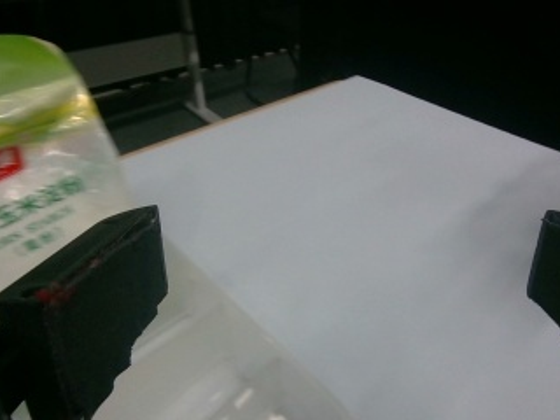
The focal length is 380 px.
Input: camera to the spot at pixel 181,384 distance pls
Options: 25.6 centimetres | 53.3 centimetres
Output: 25.6 centimetres
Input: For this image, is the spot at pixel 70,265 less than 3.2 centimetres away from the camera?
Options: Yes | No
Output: No
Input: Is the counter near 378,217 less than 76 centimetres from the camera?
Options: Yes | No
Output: Yes
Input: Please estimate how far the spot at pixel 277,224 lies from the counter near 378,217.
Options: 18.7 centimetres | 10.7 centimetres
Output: 10.7 centimetres
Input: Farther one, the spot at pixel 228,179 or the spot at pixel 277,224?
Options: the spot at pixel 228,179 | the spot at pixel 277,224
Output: the spot at pixel 228,179
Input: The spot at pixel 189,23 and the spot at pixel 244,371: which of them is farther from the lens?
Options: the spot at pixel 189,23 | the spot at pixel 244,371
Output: the spot at pixel 189,23
